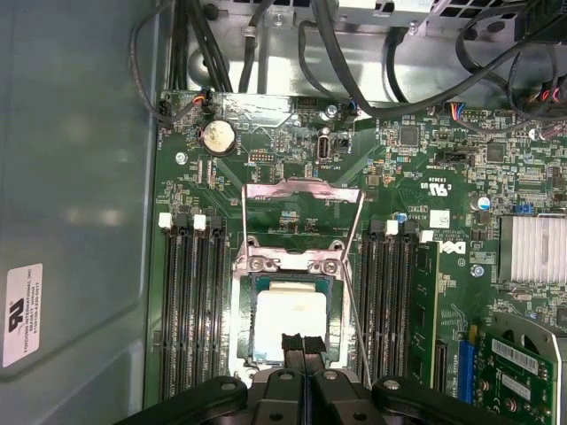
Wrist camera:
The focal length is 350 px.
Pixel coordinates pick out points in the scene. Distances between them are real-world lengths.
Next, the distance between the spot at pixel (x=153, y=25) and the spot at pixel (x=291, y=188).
about 14.0 centimetres

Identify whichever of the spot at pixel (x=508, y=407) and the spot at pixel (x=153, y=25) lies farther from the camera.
the spot at pixel (x=153, y=25)

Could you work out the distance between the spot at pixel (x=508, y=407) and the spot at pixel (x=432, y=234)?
about 10.0 centimetres

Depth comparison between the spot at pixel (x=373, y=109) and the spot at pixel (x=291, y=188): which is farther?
the spot at pixel (x=373, y=109)

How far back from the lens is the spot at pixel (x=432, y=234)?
about 21.0 centimetres

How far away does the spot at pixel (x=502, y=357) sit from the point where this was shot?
about 19.3 centimetres

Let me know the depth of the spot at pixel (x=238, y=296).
about 22.5 centimetres

